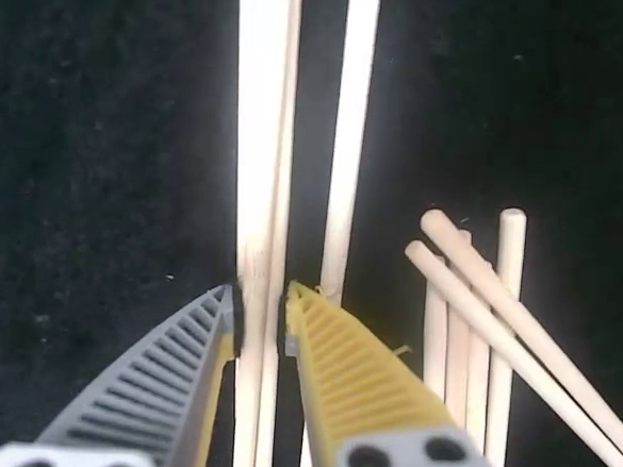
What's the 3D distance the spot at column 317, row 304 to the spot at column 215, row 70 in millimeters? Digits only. 57
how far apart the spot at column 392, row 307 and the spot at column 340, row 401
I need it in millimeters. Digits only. 40
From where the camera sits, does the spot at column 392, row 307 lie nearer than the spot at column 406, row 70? No.
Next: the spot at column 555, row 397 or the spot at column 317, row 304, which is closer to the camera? spot at column 317, row 304
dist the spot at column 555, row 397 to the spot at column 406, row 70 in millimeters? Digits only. 98
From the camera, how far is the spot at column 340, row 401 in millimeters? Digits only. 90
